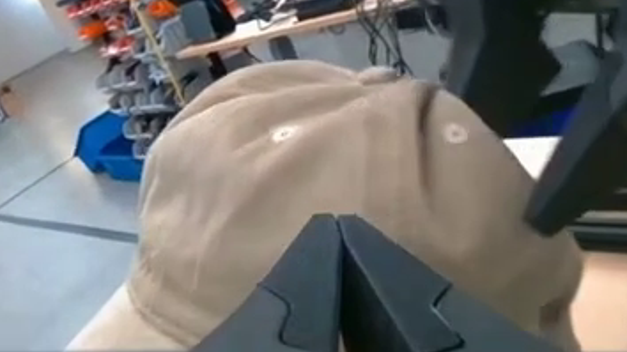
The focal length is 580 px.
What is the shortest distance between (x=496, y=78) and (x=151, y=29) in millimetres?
2573

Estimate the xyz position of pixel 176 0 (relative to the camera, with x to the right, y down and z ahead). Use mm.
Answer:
(-634, -809, 2577)

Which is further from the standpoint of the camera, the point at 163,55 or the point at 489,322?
the point at 163,55

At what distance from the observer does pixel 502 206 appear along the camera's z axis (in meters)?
0.159

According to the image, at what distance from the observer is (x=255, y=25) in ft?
7.649

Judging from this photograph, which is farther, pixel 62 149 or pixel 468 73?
pixel 62 149

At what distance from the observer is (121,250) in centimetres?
285.9

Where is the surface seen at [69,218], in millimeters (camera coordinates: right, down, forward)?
(-1511, 262, 3502)

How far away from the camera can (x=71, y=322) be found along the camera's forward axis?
2451 millimetres

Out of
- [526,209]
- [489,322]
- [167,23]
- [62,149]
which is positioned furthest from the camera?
[62,149]

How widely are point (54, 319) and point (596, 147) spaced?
274.5 centimetres

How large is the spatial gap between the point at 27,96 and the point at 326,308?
6.676m

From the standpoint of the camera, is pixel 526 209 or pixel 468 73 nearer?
pixel 526 209

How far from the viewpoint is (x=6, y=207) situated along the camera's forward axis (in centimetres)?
415.1

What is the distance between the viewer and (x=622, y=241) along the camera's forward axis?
1.517 ft

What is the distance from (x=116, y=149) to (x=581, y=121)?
12.682 feet

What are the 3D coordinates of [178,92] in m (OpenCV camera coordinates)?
(-0.639, -0.393, 2.658)

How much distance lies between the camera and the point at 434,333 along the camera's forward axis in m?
0.064

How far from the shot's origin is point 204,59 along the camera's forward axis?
110.00 inches

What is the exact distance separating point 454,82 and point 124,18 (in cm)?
288.7

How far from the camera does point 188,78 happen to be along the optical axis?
9.061 ft

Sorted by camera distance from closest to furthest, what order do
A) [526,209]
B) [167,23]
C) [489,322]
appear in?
1. [489,322]
2. [526,209]
3. [167,23]
